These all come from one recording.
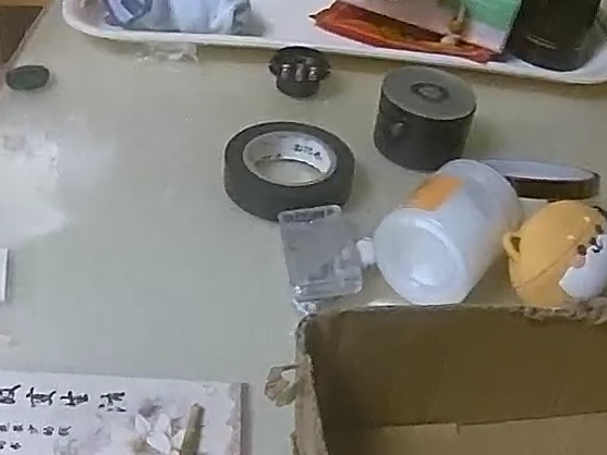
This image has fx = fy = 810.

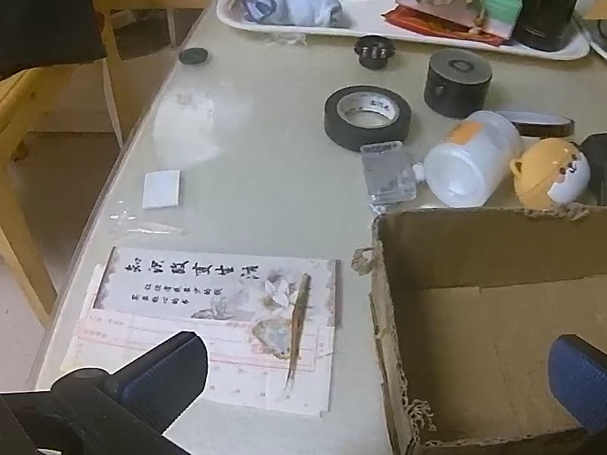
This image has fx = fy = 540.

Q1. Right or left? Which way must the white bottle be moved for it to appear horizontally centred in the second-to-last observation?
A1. left

